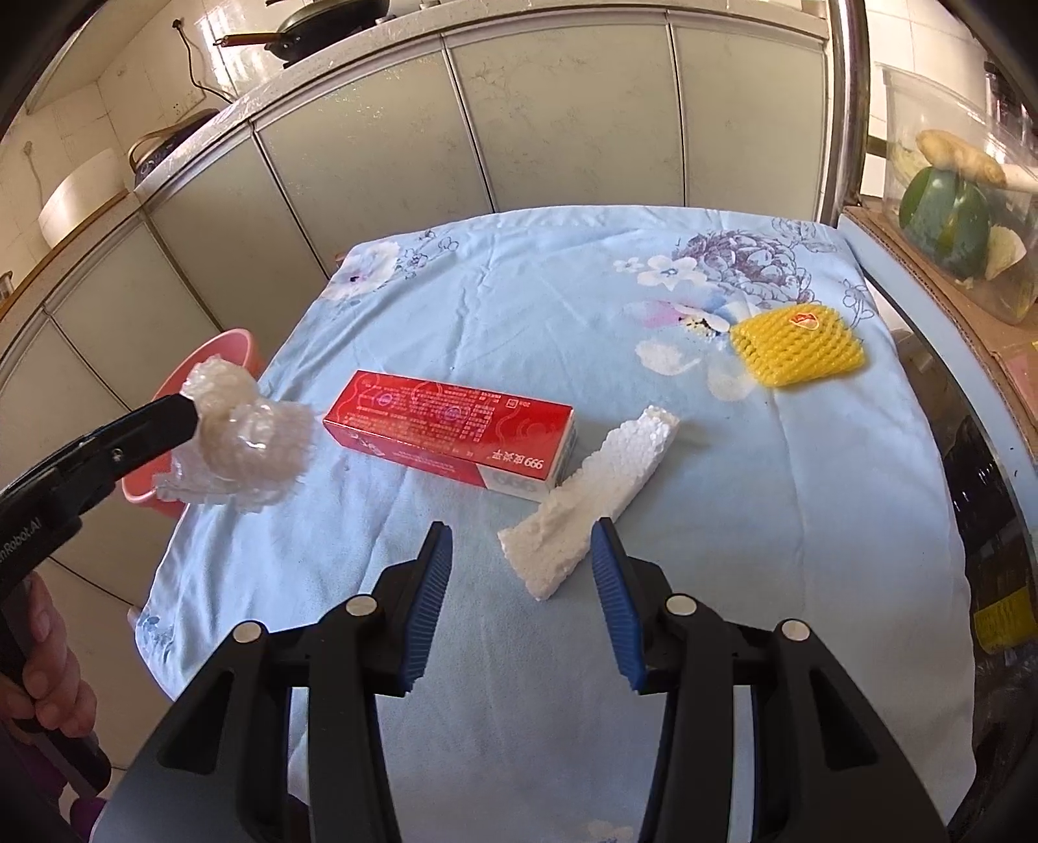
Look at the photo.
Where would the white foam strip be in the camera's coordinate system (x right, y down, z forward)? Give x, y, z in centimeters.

(2.6, 3.3, 16.3)

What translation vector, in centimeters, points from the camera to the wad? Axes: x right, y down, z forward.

(-8.6, 0.4, 10.6)

